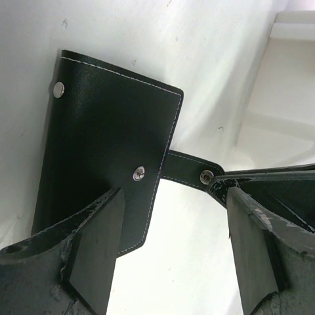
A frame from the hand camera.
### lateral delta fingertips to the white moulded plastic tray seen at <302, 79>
0.118 m right, more or less.

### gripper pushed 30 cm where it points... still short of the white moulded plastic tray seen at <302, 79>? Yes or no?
no

